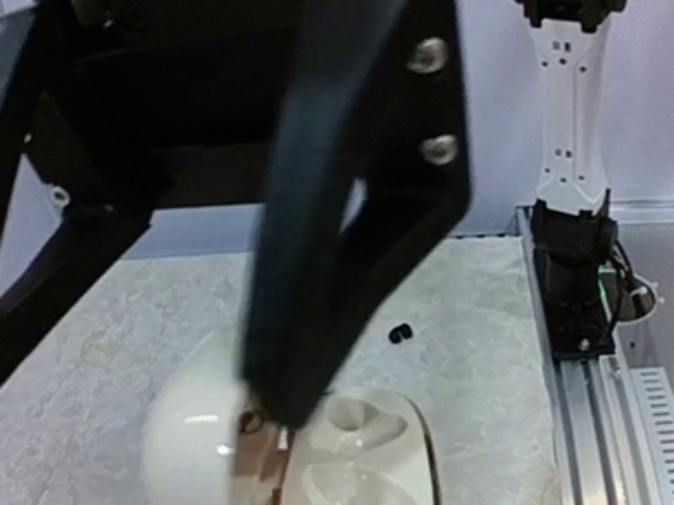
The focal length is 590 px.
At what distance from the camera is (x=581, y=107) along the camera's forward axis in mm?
473

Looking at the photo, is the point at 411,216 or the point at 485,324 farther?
the point at 485,324

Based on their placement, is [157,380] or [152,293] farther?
[152,293]

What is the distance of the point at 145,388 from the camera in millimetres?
648

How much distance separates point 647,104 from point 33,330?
2.595 feet

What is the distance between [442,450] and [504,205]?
42.6 centimetres

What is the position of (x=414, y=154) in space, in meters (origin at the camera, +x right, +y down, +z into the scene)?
(0.015, -0.019, 0.111)

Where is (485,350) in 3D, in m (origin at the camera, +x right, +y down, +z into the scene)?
(0.158, 0.105, 0.607)

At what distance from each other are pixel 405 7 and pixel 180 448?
6.9 cm

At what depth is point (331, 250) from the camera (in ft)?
0.240

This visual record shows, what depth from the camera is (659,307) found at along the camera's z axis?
1.986ft

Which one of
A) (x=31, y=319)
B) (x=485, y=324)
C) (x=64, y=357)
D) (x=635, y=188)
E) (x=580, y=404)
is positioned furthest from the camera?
(x=635, y=188)

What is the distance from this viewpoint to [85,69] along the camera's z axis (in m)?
0.125

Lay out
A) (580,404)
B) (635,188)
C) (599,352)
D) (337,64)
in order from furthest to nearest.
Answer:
(635,188) > (599,352) > (580,404) > (337,64)

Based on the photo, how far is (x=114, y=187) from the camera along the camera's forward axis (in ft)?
0.446

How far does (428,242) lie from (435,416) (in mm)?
471

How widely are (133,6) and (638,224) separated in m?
0.786

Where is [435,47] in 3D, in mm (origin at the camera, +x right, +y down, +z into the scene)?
(17, -35, 94)

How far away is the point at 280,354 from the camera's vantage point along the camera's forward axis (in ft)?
0.225

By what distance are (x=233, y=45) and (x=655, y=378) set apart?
558 millimetres

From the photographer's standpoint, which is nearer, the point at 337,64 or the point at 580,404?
the point at 337,64

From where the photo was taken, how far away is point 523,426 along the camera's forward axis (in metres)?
0.514

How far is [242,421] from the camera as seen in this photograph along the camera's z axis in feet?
0.246
